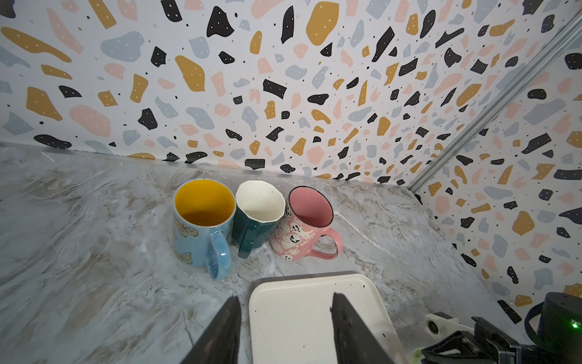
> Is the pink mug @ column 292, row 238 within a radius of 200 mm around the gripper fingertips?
no
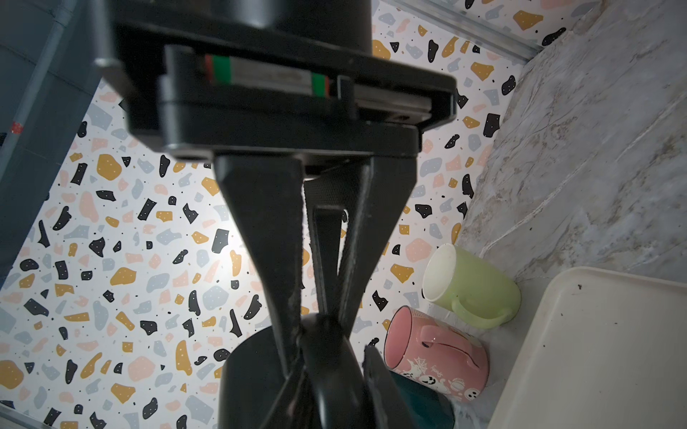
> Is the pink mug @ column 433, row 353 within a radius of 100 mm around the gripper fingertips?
no
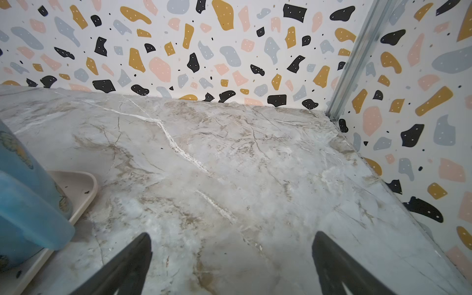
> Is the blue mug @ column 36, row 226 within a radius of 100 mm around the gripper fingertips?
no
